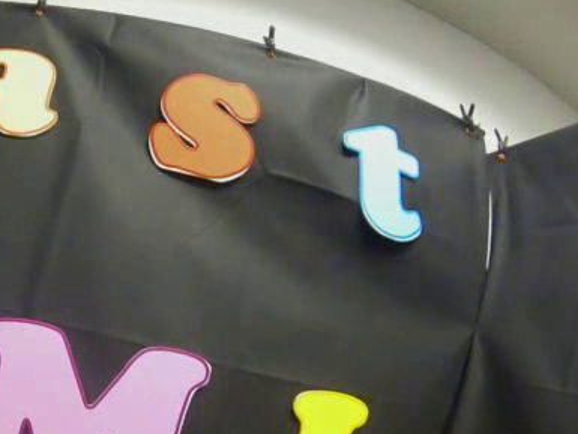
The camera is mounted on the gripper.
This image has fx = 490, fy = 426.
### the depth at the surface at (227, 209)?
Roughly 86.5 cm.

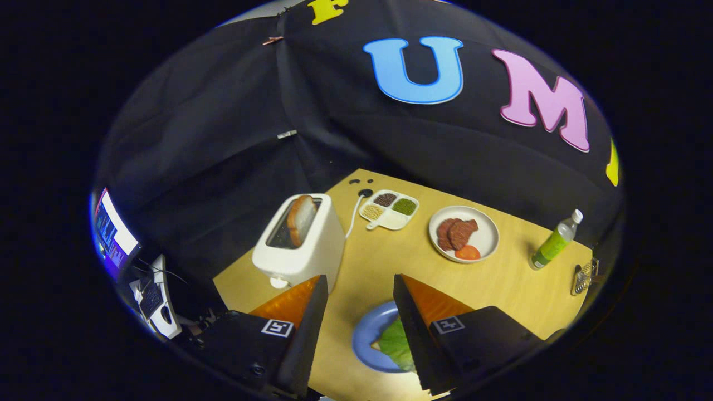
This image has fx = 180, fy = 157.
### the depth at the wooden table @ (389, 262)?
Roughly 42.0 cm.

